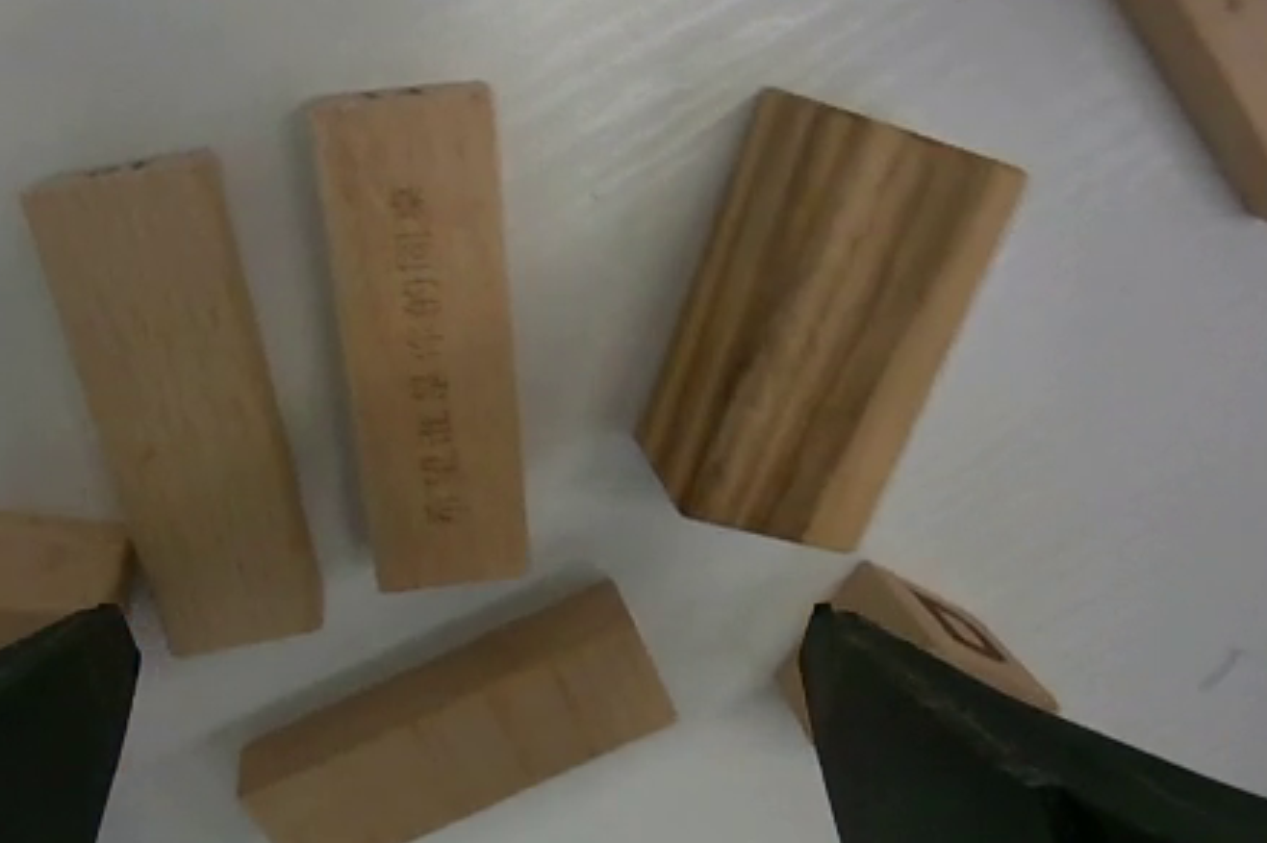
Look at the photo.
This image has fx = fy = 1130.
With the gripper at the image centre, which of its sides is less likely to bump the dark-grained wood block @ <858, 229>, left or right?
Left

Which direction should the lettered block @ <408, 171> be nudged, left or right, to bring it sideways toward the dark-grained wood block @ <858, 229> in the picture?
Right

